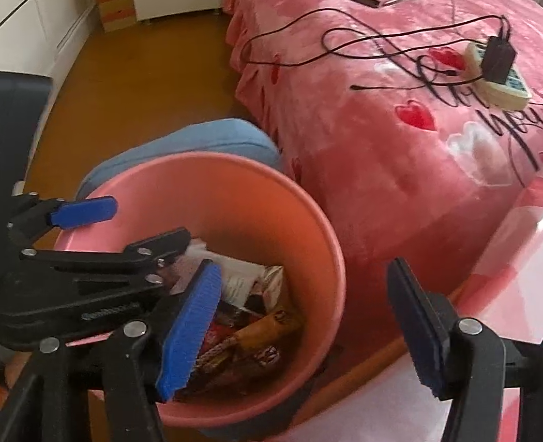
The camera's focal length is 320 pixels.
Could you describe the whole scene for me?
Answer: A black gripper with blue on its fingers is held above a round pink container with assorted scraps inside, standing on a brown floor. Next to it is a surface draped in a shiny pink and white covering, with a black cable and a small pale device lying on top.
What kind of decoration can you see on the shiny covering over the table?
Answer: It has a pink and white design with red heart shapes on it.
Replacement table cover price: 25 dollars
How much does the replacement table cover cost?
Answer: The replacement table cover costs 25 dollars.
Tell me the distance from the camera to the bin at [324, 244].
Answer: The camera is 22.8 centimetres from the bin at [324, 244].
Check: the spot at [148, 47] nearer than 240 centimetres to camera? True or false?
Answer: true
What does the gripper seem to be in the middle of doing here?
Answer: Possibly throwing away trash.
